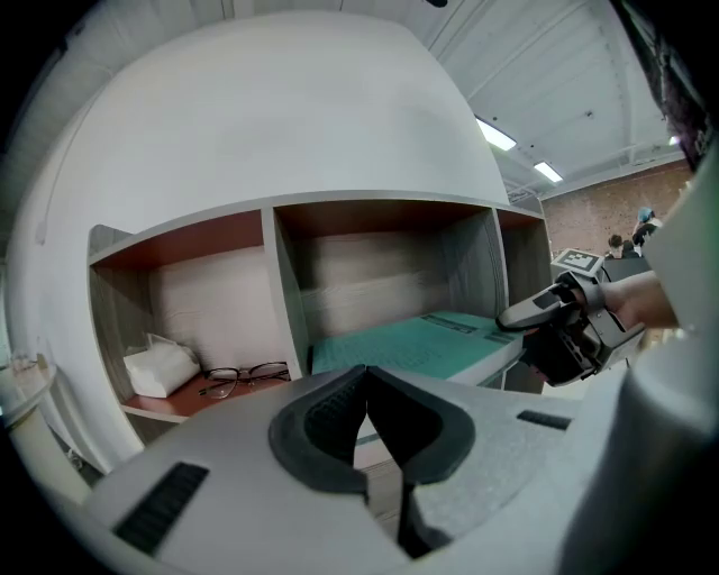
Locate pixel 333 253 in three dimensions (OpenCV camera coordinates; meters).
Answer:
(-0.047, -0.054, 0.279)

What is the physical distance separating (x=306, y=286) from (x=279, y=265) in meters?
0.13

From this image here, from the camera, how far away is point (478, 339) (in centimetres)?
17.2

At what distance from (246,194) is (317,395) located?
1.038 ft

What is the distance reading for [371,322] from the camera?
0.977ft

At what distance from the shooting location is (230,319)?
234 millimetres

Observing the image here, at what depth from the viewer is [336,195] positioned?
151 mm

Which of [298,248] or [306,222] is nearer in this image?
[306,222]

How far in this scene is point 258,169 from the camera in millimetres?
237

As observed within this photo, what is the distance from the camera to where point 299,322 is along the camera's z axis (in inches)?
8.00

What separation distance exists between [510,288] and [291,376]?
555mm

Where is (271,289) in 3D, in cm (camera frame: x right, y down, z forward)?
(-7.8, 0.3, 13.7)

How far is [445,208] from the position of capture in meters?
0.21

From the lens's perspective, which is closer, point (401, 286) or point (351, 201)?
point (351, 201)

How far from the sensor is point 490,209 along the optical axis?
21.2cm

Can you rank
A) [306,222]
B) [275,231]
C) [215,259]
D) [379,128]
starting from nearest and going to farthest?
[275,231], [306,222], [215,259], [379,128]

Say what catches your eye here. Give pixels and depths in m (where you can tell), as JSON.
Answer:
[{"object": "flat teal book", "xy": [415, 341], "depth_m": 0.205}, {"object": "white tissue pack", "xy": [158, 367]}]
